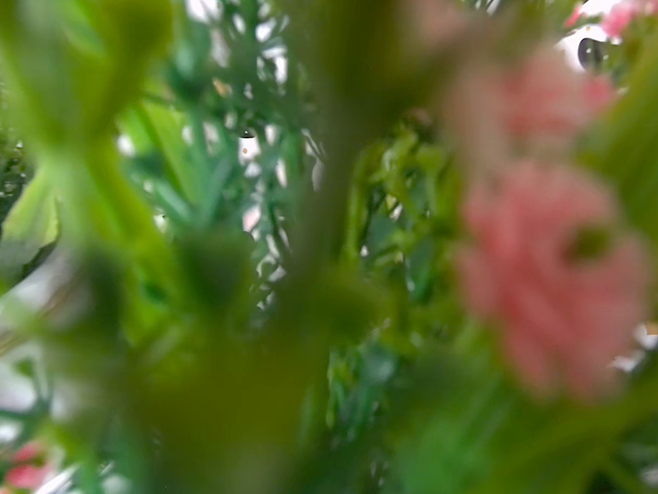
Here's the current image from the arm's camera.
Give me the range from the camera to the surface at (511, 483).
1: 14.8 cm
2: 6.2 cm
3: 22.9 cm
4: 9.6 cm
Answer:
2
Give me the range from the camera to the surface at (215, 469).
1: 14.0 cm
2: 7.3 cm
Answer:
2
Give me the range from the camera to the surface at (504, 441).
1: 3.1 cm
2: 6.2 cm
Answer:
2
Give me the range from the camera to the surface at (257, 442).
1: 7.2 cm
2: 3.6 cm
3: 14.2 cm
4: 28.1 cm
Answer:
1
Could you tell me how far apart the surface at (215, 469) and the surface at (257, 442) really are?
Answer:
0.8 cm.
